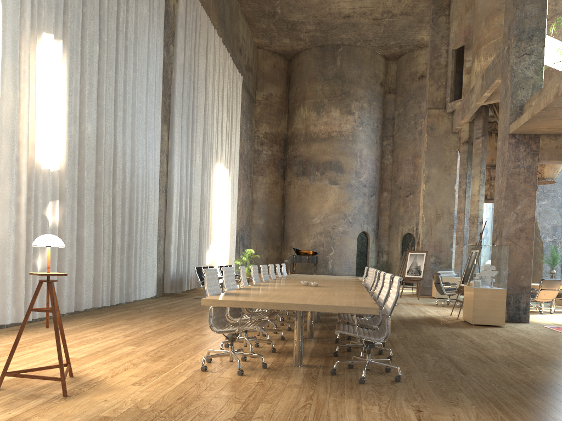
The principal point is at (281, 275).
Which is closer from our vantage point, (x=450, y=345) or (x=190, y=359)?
(x=190, y=359)

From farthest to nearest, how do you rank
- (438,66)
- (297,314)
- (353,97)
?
(353,97) → (438,66) → (297,314)

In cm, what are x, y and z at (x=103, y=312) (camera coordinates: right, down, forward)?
(-333, 70, 905)

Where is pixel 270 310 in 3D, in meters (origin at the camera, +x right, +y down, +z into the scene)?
(-0.14, 0.47, 6.46)

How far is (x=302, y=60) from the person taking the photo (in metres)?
24.2

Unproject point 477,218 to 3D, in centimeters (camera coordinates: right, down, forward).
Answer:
(641, -187, 1575)

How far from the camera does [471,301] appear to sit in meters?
9.26

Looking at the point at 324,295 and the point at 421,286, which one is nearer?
the point at 324,295

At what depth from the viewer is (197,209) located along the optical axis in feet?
48.9

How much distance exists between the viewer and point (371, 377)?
4.80 m

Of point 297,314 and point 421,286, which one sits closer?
point 297,314

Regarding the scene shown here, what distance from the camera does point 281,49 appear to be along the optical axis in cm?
2415

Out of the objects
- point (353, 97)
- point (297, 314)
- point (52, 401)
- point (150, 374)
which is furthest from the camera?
point (353, 97)

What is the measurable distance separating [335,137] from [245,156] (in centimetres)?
464

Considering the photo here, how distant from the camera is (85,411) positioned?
3.47 meters

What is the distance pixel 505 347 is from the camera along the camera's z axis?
272 inches

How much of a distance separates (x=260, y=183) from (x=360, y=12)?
28.9ft

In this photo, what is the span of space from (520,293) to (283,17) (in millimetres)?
16690

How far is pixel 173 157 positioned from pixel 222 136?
5029 millimetres

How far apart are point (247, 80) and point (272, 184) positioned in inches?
206

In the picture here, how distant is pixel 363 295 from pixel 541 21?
26.1 feet

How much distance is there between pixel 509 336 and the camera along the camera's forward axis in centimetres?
799

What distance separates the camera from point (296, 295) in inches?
206
